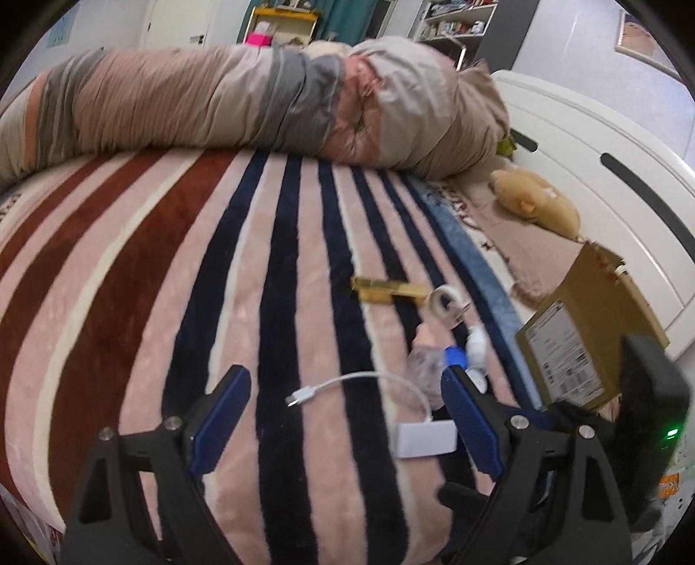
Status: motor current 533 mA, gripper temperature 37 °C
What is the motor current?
The motor current is 533 mA.
If you stretched a string from the point at (451, 99) straight to the rolled duvet at (261, 104), how long would it be? (in inches) Round it.
15 inches
Could you check if the point at (395, 234) is closer to the camera than 30 inches?
Yep
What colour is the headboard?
The headboard is white.
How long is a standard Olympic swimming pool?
A standard Olympic swimming pool is 50 metres long.
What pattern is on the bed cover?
Wide and narrow stripes.
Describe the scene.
A bed with a boldly patterned cover has a rolled duvet across its far side and several small items lying on it, including a short cable and a gold-coloured bar. A cardboard box sits at the right near the headboard, and shelves and a door are visible in the background. Dark gripper fingers with blue pads reach in from the bottom.
Of the two, the gold bar at (389, 290) and the point at (451, 99), which is closest to the camera?
The gold bar at (389, 290)
